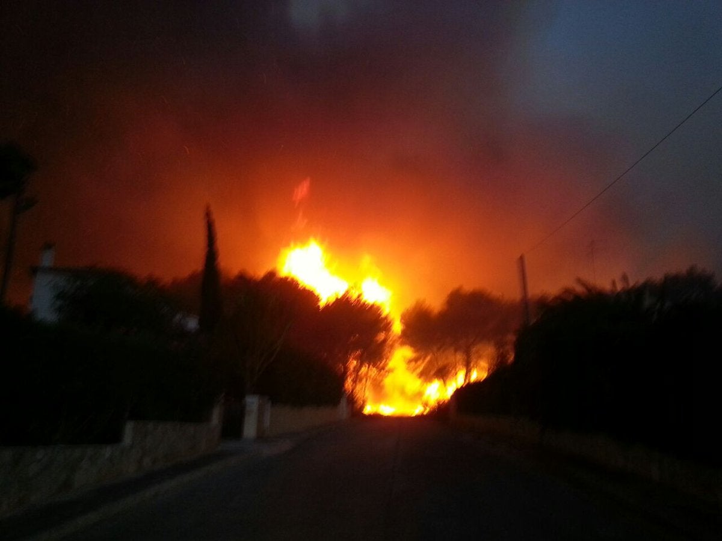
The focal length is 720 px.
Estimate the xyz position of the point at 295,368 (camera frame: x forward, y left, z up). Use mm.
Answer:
(33781, 3046, -4561)

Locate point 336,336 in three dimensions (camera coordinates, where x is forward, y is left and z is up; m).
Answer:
(54.78, 1.84, -4.98)

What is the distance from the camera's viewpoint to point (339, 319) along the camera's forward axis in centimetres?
5378

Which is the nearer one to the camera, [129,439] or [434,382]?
[129,439]

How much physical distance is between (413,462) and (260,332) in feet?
39.6

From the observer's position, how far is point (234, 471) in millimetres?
16078

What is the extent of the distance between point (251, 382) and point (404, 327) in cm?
3651

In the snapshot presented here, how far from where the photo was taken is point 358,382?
73.4m

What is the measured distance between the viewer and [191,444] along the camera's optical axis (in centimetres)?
1756

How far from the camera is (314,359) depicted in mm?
39750

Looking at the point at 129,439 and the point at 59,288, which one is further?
the point at 59,288

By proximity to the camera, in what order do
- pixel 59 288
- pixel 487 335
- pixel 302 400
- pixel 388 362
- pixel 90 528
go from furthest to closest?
pixel 388 362 → pixel 487 335 → pixel 302 400 → pixel 59 288 → pixel 90 528

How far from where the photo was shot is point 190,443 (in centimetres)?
1750

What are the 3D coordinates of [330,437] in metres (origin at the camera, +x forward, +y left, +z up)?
(30.11, 1.29, -6.97)

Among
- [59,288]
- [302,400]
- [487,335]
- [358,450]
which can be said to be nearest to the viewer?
[358,450]

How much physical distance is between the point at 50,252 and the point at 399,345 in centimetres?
3710

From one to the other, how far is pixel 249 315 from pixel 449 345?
35.2m

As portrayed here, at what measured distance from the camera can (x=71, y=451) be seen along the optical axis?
10.7 metres

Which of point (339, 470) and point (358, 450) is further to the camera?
point (358, 450)

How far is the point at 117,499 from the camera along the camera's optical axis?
10.3 meters

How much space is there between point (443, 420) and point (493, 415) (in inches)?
889

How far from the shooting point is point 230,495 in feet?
39.5

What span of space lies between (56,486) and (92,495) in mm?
679
